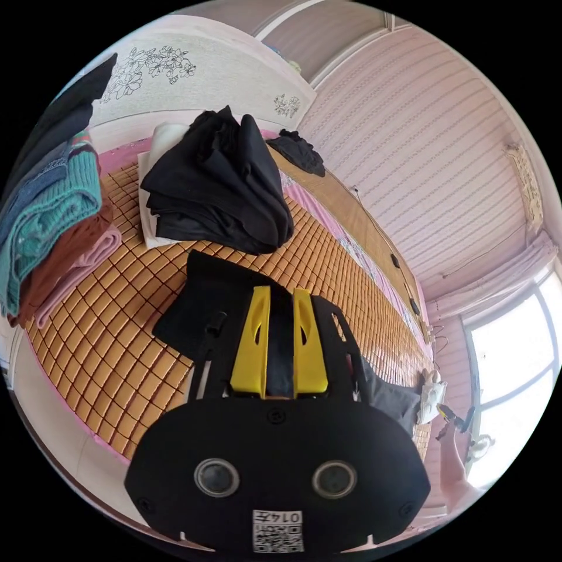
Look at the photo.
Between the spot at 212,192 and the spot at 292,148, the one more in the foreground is the spot at 212,192.
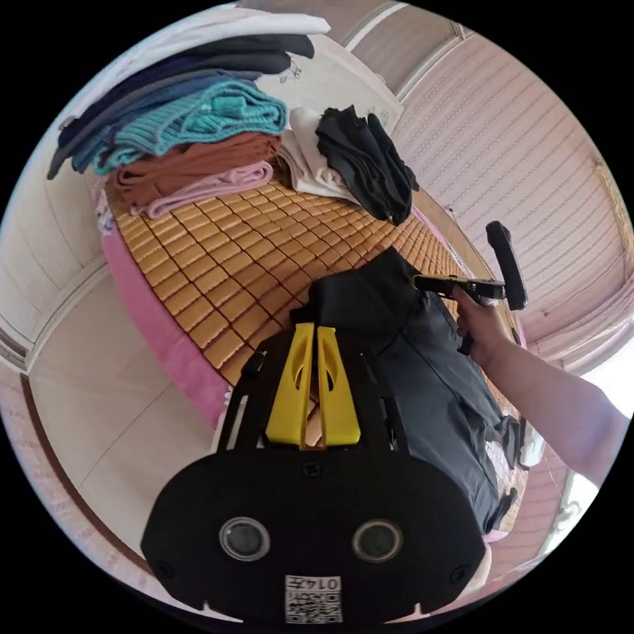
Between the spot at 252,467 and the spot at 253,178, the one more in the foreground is the spot at 252,467.
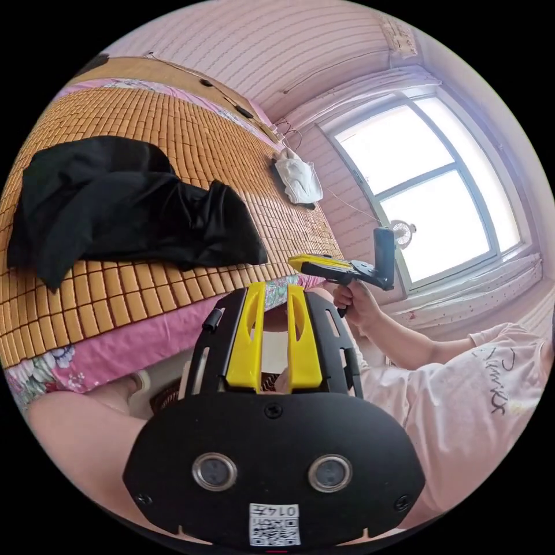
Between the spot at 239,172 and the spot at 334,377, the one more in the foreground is the spot at 334,377.
